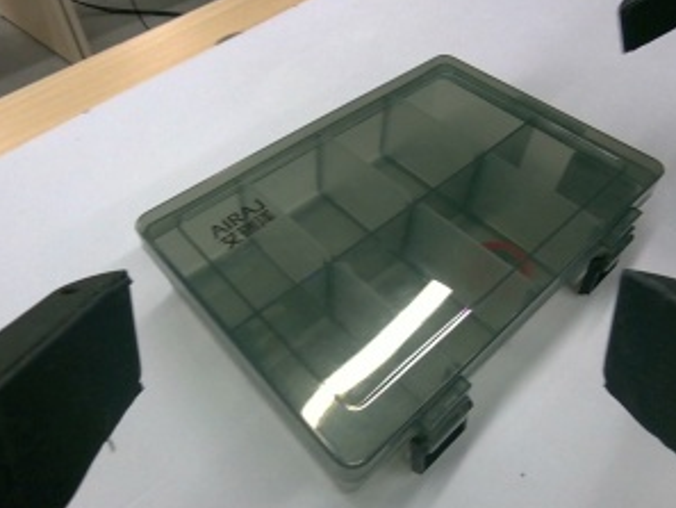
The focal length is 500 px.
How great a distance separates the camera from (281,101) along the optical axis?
1.089 feet

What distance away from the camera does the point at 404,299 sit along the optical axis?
194 mm

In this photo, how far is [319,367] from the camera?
6.63 inches

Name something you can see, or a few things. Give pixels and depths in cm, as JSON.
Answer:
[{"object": "sheet", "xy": [21, 228], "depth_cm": 26.0}, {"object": "box", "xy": [397, 254], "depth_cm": 20.8}]

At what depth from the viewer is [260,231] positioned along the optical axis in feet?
0.676

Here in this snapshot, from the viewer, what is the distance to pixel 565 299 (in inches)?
9.24

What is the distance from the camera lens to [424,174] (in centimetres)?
24.3

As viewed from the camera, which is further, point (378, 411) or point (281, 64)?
point (281, 64)

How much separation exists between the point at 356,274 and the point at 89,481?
4.98 inches

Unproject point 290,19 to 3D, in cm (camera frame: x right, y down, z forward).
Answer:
(-3.9, -19.2, 40.3)

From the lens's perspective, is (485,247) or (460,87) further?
(460,87)

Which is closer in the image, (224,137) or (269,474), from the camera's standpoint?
(269,474)

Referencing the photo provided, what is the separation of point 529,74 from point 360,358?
27.6 centimetres

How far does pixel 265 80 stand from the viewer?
1.137 ft

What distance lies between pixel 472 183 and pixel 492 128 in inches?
1.53

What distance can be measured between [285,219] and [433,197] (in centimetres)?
7.3

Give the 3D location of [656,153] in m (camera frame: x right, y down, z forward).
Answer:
(0.193, -0.061, 0.299)

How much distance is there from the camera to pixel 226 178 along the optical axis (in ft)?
0.734
